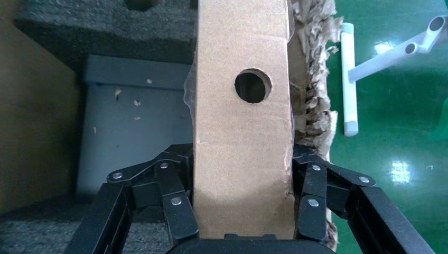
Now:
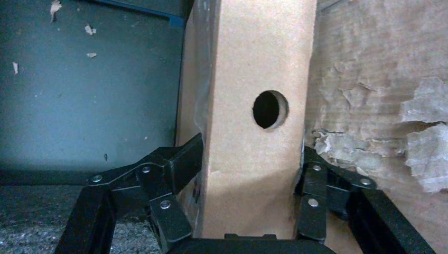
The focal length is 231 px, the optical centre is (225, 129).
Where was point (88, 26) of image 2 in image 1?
[135, 100]
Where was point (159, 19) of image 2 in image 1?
[180, 91]
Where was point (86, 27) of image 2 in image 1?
[134, 101]
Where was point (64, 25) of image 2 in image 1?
[122, 101]
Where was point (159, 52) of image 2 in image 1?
[181, 113]
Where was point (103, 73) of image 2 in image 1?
[144, 130]
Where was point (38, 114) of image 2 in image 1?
[105, 158]
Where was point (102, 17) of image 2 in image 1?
[144, 94]
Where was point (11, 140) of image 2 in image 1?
[89, 175]
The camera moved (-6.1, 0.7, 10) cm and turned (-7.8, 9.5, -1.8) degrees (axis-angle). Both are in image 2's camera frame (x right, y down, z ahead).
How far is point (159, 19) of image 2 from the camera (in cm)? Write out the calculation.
Match in image 1: (180, 91)
Lens distortion: small
Without the rotation = (180, 91) rotated by (7.8, -9.5, 1.8) degrees = (138, 53)
Parallax in y = 53 − 19 = 34 px
Pixels from centre = 53 − 129 = -76 px
Depth = (focal length × move down − pixels from centre × move ahead) / parallax = (231 × 0.7 − (-76) × 10) / 34 = (161.7 − (-760)) / 34 = 921.7 / 34 = 27.1 cm
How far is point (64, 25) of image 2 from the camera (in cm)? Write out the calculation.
Match in image 1: (122, 101)
Lens distortion: small
Without the rotation = (122, 101) rotated by (7.8, -9.5, 1.8) degrees = (70, 60)
Parallax in y = 60 − 25 = 35 px
Pixels from centre = 60 − 129 = -69 px
Depth = (focal length × move down − pixels from centre × move ahead) / parallax = (231 × 0.7 − (-69) × 10) / 35 = (161.7 − (-690)) / 35 = 851.7 / 35 = 24.3 cm
